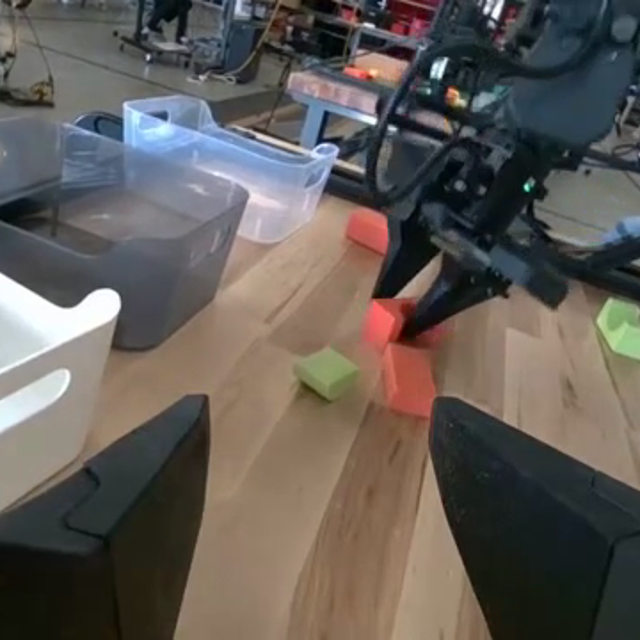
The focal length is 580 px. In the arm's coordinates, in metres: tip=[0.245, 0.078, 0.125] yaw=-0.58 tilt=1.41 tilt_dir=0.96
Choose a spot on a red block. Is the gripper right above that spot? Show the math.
Red block: at (406, 367)
Where the gripper would land: below the picture
Error right in the picture ≈ 0.107 m
Error up in the picture ≈ 0.244 m
Picture right, in the arm's axes = (cos(yaw), sin(yaw)) = (cos(-0.58), sin(-0.58)) = (0.836, -0.548)
Picture up, in the arm's axes = (-sin(yaw), cos(yaw)) = (0.548, 0.836)
Move = error right × picture right + error up × picture up = 0.107 × (0.836, -0.548) + 0.244 × (0.548, 0.836) = (0.223, 0.145) m
New position = tip + move = (0.245, 0.078) + (0.223, 0.145) = (0.468, 0.223) m
Length of the move = √(0.223² + 0.145²) = 0.266 m
Lined up (within 0.02 m)? 0.266 ≥ 0.02, so no
